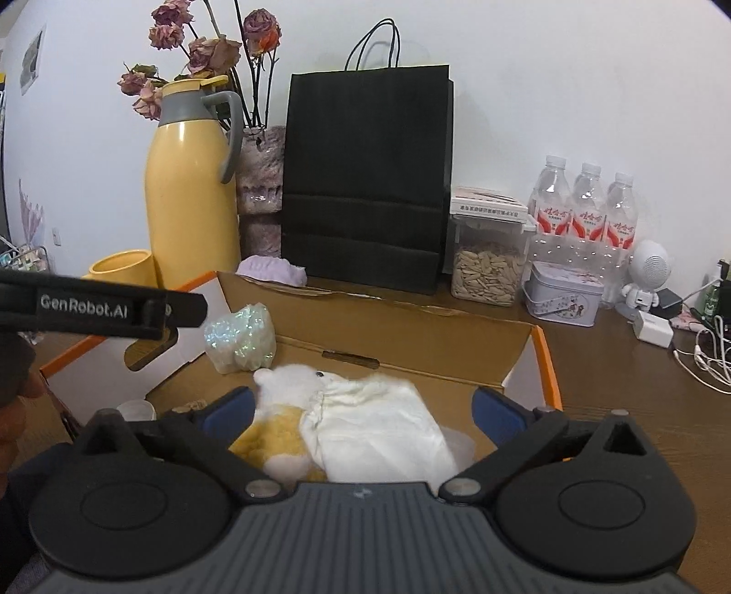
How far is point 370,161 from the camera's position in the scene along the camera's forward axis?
447 millimetres

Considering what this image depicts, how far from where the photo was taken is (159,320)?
0.412ft

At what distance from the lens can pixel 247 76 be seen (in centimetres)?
49.7

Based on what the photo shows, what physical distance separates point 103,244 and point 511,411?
4.140 ft

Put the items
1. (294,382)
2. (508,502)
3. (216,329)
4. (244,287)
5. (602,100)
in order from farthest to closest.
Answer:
(602,100) > (244,287) > (216,329) > (294,382) > (508,502)

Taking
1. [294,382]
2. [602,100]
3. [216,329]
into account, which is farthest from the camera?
[602,100]

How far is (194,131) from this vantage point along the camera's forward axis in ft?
1.20

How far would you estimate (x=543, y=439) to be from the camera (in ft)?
0.23

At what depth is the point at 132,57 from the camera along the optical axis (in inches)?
23.39

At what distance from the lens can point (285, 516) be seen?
0.05m

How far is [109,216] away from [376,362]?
1.03 m

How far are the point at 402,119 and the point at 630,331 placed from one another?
0.45 metres

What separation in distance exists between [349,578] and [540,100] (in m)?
0.60

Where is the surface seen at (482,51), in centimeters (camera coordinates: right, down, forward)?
(19.0, -40.9, 41.2)

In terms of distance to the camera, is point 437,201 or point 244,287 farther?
point 437,201

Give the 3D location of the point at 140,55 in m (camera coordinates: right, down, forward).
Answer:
(-0.617, -0.685, 0.586)

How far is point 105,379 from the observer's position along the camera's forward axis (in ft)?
0.70

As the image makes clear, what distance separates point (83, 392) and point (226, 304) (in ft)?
0.63

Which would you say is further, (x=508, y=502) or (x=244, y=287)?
(x=244, y=287)

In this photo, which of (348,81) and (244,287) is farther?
(348,81)

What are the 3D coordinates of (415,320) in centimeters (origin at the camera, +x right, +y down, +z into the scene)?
(4.3, 1.2, 29.0)

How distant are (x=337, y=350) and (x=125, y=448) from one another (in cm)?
27.4

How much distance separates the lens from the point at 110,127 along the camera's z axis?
0.71m
